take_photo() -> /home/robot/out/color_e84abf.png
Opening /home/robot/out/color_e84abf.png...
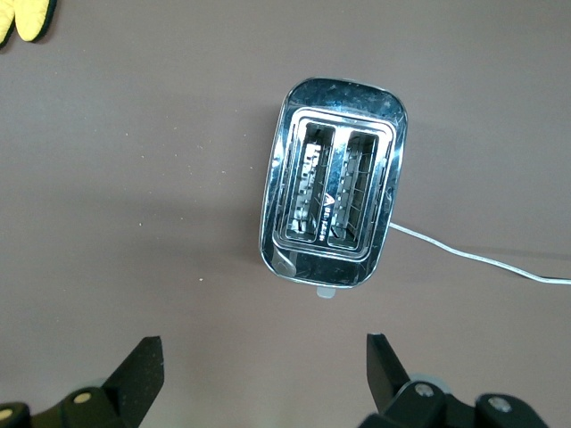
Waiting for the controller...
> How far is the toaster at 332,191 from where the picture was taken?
412 mm.
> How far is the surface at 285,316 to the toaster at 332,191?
301 mm.
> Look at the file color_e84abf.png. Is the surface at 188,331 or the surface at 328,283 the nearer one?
The surface at 328,283.
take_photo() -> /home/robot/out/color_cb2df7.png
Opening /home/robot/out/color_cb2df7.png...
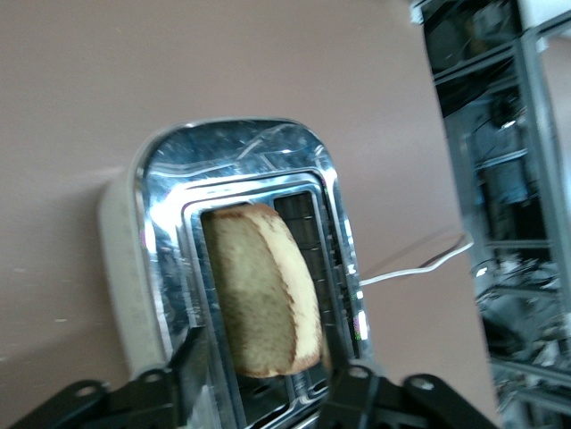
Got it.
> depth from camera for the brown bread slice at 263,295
192 mm.
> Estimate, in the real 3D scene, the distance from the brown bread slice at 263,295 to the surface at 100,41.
317 mm.
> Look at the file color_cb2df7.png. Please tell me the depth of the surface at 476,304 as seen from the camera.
703 mm.
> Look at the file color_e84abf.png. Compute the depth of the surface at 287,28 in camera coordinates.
554 mm.
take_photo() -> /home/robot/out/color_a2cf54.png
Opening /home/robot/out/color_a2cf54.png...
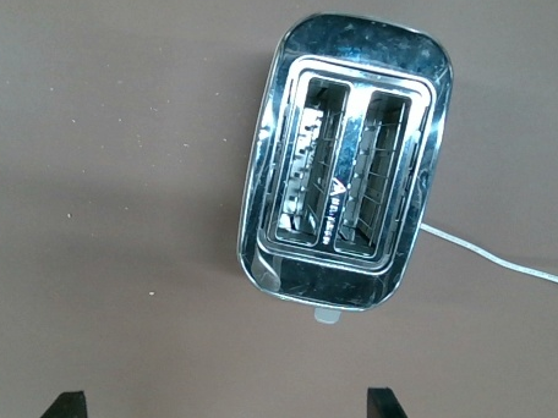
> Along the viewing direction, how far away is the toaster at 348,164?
404 mm.
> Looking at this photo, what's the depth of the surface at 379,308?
607 mm.
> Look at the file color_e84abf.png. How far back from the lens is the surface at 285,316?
621 mm.
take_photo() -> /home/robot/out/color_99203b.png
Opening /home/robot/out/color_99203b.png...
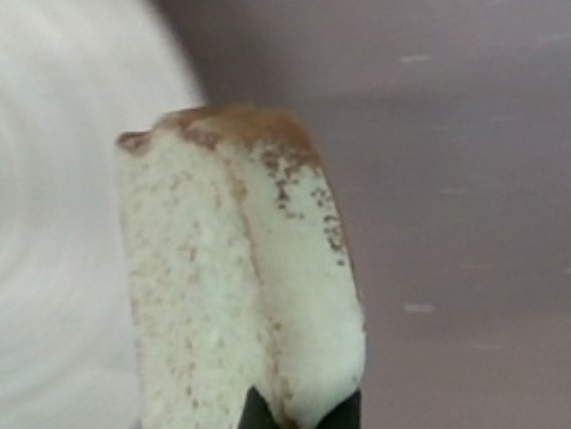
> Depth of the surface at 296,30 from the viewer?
335 mm.
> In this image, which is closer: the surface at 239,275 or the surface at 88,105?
The surface at 239,275.
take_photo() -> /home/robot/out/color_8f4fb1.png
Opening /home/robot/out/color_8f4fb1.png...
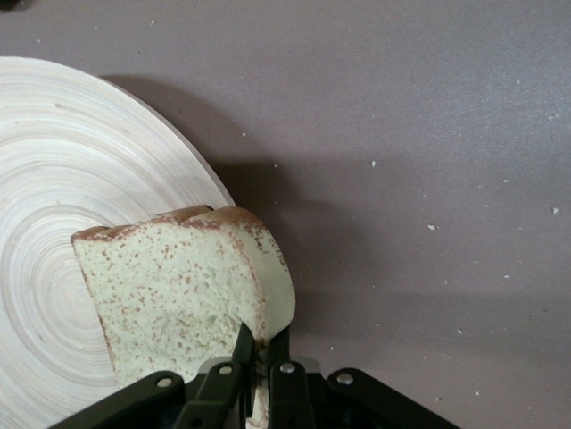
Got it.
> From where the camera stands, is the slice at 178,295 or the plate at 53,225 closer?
The slice.
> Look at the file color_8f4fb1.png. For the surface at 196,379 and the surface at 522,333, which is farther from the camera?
The surface at 522,333.
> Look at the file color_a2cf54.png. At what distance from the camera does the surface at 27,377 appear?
619 mm.
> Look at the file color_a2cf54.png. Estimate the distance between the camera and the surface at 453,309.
607 mm.
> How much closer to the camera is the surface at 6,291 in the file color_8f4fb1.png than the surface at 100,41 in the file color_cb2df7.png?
89 mm.
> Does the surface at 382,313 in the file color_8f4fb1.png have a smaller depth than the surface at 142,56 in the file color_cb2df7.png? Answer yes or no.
Yes.
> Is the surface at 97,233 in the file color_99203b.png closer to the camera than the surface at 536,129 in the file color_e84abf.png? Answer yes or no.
Yes.
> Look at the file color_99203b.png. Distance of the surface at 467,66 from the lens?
331 mm.
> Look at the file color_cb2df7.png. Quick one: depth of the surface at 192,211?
199 mm.
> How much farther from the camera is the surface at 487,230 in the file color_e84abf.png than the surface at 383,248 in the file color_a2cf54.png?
175 mm.
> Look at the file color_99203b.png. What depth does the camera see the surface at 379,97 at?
341 mm.
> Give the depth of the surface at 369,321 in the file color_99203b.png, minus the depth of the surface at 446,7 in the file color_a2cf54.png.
-172 mm.
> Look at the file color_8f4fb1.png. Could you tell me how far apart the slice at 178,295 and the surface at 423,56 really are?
166 mm.
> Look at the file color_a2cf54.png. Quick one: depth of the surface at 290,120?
398 mm.
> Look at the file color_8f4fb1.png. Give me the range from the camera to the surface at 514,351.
183 mm.
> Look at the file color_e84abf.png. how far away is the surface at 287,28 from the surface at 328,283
411 mm.
